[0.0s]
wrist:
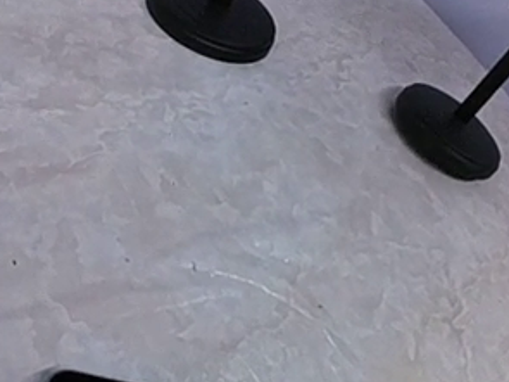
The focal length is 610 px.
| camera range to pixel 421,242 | 430 millimetres |
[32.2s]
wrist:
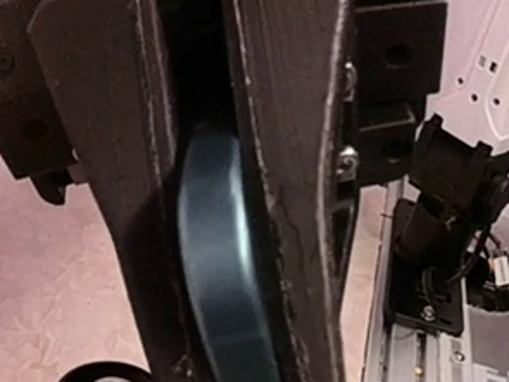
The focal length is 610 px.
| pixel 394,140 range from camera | 130 millimetres |
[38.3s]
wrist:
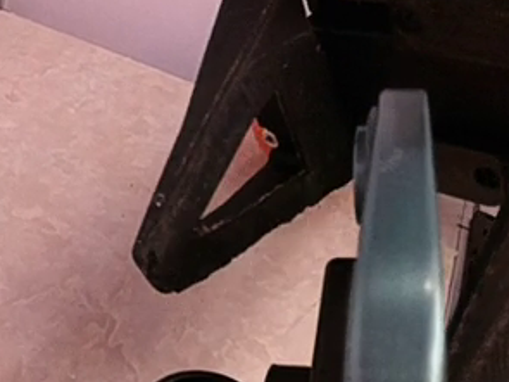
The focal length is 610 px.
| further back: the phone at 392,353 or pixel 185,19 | pixel 185,19 |
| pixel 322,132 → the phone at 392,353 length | 110 millimetres |
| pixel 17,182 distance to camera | 486 millimetres |
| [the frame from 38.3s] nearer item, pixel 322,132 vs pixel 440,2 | pixel 440,2 |
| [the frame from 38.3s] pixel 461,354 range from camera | 86 millimetres |
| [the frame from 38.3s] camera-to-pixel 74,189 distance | 497 millimetres |
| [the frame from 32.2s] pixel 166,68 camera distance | 88 millimetres |
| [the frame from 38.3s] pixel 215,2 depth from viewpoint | 747 millimetres |
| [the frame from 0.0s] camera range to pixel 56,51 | 384 millimetres |
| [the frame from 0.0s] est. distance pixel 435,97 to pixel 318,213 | 247 millimetres |
